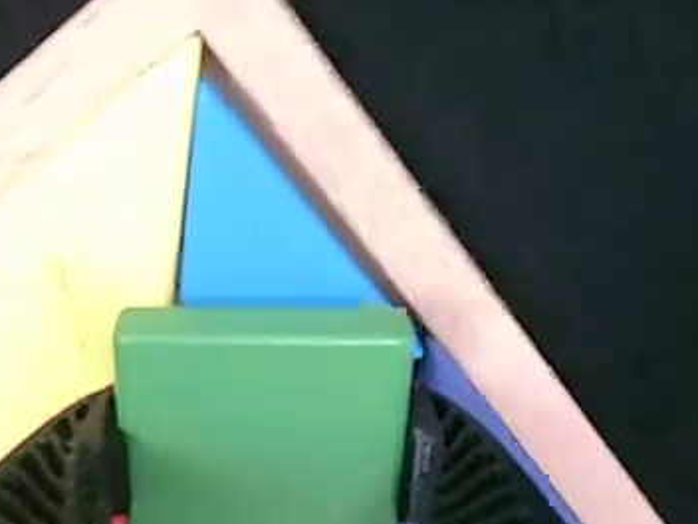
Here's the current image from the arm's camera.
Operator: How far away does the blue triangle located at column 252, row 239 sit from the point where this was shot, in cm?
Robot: 13.2
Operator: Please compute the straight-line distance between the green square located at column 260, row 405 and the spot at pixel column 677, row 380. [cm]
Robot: 7.1
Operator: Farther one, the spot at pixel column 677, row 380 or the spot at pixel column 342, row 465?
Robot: spot at pixel column 677, row 380
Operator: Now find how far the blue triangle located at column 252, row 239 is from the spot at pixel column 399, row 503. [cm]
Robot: 4.4
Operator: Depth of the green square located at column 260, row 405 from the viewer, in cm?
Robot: 12.3
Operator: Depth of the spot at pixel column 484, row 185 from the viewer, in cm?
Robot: 13.6
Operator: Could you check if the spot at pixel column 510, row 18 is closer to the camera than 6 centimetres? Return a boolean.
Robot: False
